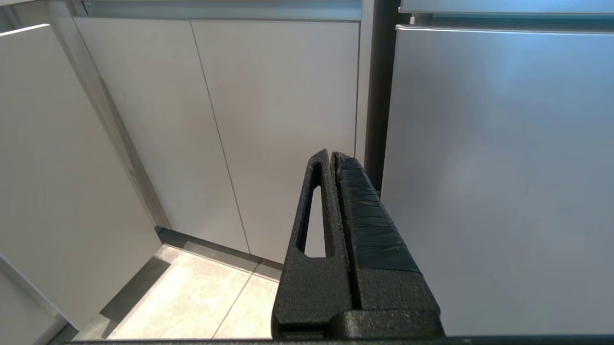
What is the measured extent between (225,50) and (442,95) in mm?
382

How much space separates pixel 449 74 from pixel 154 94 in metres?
0.60

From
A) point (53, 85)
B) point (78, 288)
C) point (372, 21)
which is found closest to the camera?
point (372, 21)

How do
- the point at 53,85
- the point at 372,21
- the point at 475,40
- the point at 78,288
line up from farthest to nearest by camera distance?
the point at 78,288 > the point at 53,85 > the point at 372,21 > the point at 475,40

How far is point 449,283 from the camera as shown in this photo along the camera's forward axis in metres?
0.57

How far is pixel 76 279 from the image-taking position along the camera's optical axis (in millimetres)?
748

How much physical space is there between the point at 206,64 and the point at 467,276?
2.031ft

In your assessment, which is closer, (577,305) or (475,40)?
(475,40)

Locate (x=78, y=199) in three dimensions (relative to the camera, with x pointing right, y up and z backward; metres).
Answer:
(-0.531, -0.057, -0.710)

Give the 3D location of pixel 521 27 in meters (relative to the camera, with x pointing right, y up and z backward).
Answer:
(0.227, 0.157, -0.325)

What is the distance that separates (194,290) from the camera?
953 millimetres

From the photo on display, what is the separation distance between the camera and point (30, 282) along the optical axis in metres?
0.66

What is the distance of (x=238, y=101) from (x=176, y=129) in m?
0.21

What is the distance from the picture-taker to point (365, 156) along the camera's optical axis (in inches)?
23.28

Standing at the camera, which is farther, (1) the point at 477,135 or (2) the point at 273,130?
(2) the point at 273,130

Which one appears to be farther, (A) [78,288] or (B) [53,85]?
(A) [78,288]

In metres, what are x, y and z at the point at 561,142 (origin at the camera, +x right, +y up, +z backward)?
(0.298, 0.038, -0.359)

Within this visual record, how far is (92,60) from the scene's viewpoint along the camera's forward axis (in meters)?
0.69

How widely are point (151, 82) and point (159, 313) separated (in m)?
0.67

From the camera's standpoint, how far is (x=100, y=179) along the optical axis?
749 millimetres

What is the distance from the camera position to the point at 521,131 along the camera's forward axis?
37.0cm

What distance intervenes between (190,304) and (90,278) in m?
0.27

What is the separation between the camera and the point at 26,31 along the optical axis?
0.57 metres
